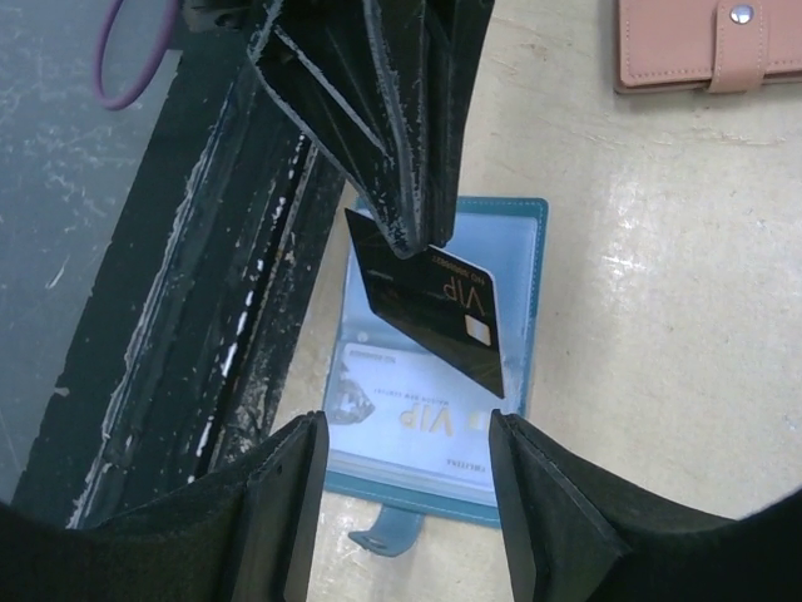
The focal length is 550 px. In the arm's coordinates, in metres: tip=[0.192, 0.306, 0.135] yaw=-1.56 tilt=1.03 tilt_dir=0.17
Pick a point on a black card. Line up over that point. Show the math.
Black card: pixel (430, 291)
Going straight down, the gripper lands at: (470, 449)
Gap right in the picture ≈ -0.001 m
Gap up in the picture ≈ 0.054 m
Picture right, in the arm's axes = (cos(yaw), sin(yaw)) = (cos(-1.56), sin(-1.56)) = (0.011, -1.000)
Picture up, in the arm's axes = (-sin(yaw), cos(yaw)) = (1.000, 0.011)
Move = gap right × picture right + gap up × picture up = -0.001 × (0.011, -1.000) + 0.054 × (1.000, 0.011) = (0.054, 0.002) m
Target = tip + move = (0.192, 0.306) + (0.054, 0.002) = (0.246, 0.308) m
Distance to move = √(0.054² + 0.002²) = 0.054 m
Lined up already (within 0.02 m)? 0.054 ≥ 0.02, so no
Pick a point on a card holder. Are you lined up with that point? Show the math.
Card holder: pixel (713, 44)
Going straight down, the gripper lands at: (470, 449)
Gap right in the picture ≈ 0.127 m
Gap up in the picture ≈ 0.185 m
Picture right, in the arm's axes = (cos(yaw), sin(yaw)) = (cos(-1.56), sin(-1.56)) = (0.011, -1.000)
Picture up, in the arm's axes = (-sin(yaw), cos(yaw)) = (1.000, 0.011)
Move = gap right × picture right + gap up × picture up = 0.127 × (0.011, -1.000) + 0.185 × (1.000, 0.011) = (0.186, -0.125) m
Target = tip + move = (0.192, 0.306) + (0.186, -0.125) = (0.378, 0.181) m
Distance to move = √(0.186² + (-0.125)²) = 0.224 m
Lined up (within 0.02 m)? 0.224 ≥ 0.02, so no
